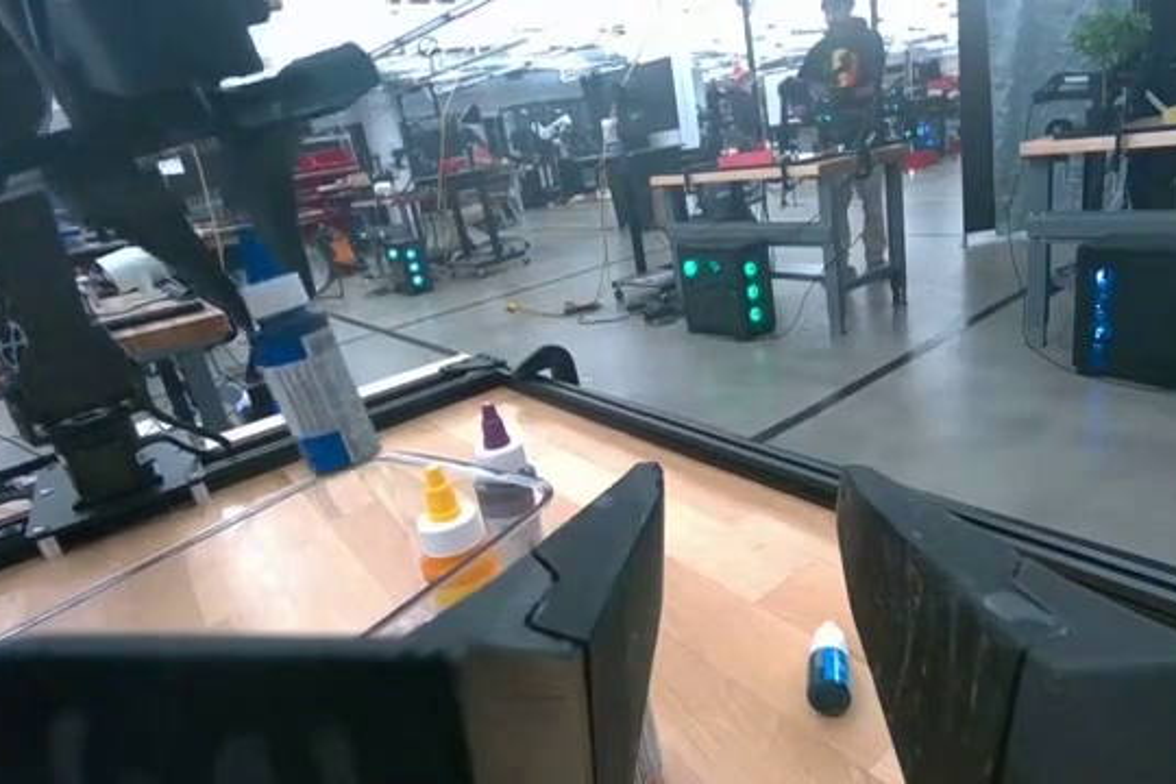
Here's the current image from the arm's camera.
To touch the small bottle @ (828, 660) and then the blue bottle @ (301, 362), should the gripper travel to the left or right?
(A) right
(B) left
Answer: B
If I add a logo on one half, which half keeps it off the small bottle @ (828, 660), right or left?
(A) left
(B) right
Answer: A
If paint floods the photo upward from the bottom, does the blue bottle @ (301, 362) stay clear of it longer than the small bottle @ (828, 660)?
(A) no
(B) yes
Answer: B
